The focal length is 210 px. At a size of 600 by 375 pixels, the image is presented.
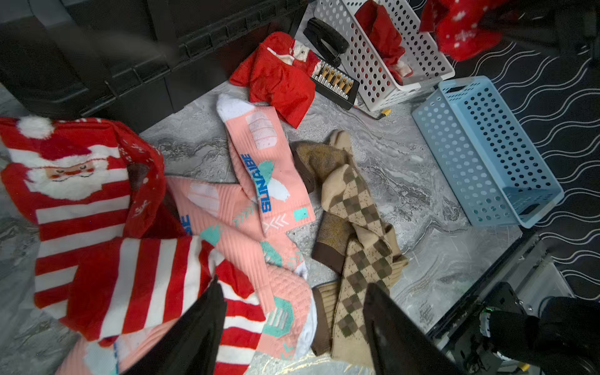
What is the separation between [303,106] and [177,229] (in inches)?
9.70

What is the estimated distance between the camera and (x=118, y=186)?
238mm

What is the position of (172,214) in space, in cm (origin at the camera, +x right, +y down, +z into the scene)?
(-14.8, 4.1, 25.2)

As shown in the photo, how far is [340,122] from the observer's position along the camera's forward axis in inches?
16.34

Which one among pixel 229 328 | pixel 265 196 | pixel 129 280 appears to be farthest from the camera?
pixel 265 196

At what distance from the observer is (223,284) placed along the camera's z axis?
20.8cm

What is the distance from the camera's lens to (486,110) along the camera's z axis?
524 millimetres

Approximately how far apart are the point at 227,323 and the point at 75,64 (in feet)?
0.82

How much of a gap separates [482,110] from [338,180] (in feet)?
1.62

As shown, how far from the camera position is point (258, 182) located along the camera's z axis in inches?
10.96

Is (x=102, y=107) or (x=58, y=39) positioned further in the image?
(x=102, y=107)

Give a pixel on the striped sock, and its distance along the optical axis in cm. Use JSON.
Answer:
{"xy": [136, 276], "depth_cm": 18.1}

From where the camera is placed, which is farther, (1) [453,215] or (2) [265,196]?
(1) [453,215]

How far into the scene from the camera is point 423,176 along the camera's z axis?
1.444ft

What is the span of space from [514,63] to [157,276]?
0.75 m

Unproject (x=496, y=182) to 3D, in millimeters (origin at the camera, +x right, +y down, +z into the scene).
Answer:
(363, 9, 379)

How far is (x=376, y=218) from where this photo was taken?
1.064ft

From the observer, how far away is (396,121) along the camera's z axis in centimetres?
47.2
